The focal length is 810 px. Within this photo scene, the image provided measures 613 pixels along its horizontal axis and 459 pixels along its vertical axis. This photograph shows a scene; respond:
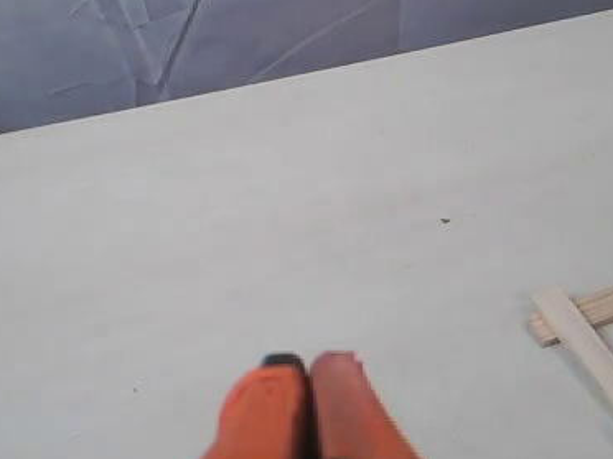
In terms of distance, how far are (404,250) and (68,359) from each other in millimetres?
214

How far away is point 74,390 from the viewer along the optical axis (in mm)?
448

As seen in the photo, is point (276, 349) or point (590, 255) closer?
point (276, 349)

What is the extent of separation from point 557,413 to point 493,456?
4.5 centimetres

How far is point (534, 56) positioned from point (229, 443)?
25.37 inches

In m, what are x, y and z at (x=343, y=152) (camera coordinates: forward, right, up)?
(0.592, 0.027, 0.057)

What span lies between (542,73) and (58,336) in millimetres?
429

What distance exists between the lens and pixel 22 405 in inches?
17.44

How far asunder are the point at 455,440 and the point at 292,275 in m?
0.143

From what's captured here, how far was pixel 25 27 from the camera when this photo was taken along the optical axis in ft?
2.362

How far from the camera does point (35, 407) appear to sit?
442 mm

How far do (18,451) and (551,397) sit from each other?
27.9 cm

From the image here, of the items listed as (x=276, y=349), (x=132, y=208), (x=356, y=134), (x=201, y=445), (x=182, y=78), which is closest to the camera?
(x=201, y=445)

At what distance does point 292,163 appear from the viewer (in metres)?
0.584

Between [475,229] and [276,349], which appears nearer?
[276,349]

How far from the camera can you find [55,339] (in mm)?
474

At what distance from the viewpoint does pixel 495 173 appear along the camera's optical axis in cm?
57.1

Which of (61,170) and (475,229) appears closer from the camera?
(475,229)

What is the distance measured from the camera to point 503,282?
1.634 ft

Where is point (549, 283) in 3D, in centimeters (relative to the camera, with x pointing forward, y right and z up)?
(49.7, 14.8, -3.3)

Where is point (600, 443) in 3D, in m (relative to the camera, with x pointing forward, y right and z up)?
(0.420, 0.149, -0.108)

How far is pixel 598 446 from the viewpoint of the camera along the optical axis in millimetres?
419

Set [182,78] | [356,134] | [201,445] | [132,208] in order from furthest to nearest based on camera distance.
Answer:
1. [182,78]
2. [356,134]
3. [132,208]
4. [201,445]
